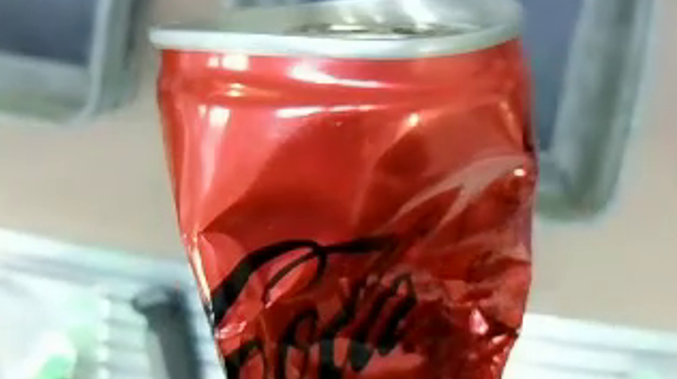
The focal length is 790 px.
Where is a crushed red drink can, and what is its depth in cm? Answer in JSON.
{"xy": [352, 148], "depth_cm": 9.7}
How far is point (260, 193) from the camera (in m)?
0.099
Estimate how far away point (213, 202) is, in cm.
9.9
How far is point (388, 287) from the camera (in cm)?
10.6
